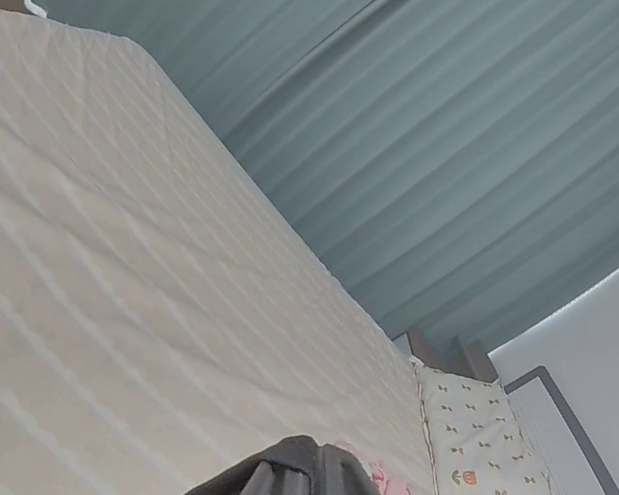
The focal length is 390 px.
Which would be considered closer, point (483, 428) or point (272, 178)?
point (483, 428)

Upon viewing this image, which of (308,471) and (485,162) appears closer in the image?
(308,471)

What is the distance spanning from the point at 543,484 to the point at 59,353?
136.7 centimetres

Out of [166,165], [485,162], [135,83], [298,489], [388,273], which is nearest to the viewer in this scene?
[298,489]

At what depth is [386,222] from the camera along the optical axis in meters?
1.721

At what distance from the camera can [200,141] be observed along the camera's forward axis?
1193mm

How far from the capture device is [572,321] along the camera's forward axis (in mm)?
1600

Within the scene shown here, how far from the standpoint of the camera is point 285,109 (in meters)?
1.610

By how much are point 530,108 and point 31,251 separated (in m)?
1.753

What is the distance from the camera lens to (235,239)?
983 millimetres

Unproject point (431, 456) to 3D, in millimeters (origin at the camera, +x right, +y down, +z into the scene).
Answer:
(386, 660, 1116)

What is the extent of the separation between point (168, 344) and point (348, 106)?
129.9cm

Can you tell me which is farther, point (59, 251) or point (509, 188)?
point (509, 188)

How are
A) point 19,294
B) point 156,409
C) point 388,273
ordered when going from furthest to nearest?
point 388,273 > point 156,409 > point 19,294

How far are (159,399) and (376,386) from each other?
788 millimetres

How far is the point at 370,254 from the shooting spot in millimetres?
1781

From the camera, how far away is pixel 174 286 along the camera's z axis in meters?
0.666

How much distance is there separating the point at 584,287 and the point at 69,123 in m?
2.130

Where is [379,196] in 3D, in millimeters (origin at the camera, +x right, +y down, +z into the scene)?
(302, -224, 1684)

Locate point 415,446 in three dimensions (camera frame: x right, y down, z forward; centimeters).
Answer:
(31.6, 59.4, 107.3)

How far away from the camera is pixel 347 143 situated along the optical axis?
1.626 m

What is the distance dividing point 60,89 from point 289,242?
2.653 ft

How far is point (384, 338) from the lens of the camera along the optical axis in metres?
1.469
